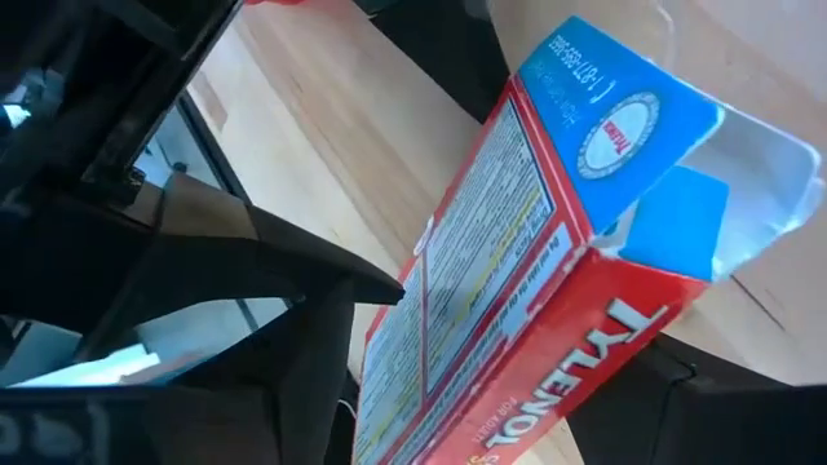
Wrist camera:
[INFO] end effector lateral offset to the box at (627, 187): Right: 0.02 m
